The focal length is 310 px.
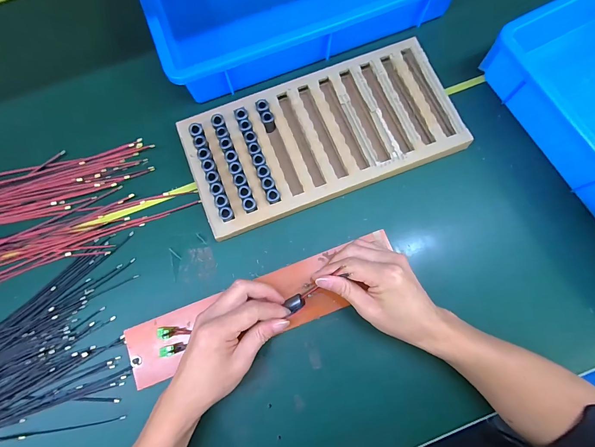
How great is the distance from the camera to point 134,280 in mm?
393

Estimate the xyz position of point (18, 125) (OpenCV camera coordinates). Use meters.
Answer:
(-0.405, -0.142, 0.445)

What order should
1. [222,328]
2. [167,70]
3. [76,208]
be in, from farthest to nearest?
[76,208], [167,70], [222,328]

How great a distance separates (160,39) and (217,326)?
353 millimetres

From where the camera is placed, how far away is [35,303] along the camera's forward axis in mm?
382

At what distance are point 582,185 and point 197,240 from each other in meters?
0.488

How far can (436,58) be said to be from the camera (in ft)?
1.937

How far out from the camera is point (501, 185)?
42.2cm

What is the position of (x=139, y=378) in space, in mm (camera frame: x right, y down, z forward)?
(-184, 180, 356)

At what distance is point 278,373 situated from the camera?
371 mm

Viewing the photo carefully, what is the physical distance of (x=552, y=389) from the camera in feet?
0.981

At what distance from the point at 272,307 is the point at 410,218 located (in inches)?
8.71

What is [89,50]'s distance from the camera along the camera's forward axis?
1.647ft

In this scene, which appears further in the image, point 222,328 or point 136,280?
point 136,280

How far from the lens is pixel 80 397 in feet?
1.162

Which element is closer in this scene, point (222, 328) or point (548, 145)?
point (222, 328)

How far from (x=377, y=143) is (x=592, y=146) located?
232mm

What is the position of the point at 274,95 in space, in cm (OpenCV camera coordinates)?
(-3.2, -17.7, 42.2)

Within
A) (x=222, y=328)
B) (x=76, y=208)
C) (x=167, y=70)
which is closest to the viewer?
(x=222, y=328)

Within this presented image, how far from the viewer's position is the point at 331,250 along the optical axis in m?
0.391

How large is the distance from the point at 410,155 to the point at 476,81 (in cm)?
16.1

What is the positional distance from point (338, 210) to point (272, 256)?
0.342 ft
